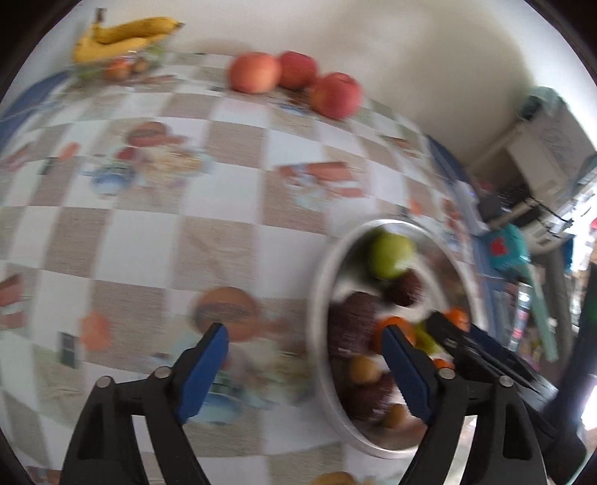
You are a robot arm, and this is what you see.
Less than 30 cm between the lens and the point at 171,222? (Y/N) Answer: Y
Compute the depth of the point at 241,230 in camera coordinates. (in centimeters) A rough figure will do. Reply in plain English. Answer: The camera is separated from the point at 241,230 by 18 cm.
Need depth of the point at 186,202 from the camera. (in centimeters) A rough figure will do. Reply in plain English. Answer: Along the camera's viewing axis, the point at 186,202 is 17 cm out.
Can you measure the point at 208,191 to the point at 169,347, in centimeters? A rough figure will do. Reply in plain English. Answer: The distance of the point at 208,191 from the point at 169,347 is about 13 cm.
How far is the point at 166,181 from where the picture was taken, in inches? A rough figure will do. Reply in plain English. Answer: Measured from the camera, the point at 166,181 is 6 in away.
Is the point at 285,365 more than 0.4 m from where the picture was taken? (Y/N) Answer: N
